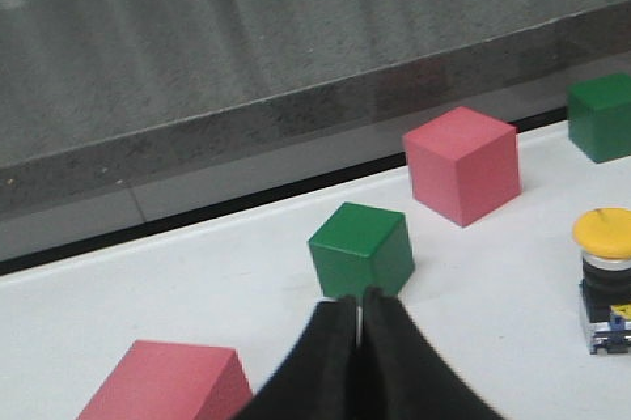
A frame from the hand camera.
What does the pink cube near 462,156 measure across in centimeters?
Roughly 8.8 centimetres.

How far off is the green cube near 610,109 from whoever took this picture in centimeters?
Roughly 48.0 centimetres.

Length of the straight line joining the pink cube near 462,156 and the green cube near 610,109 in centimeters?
Roughly 12.5 centimetres.

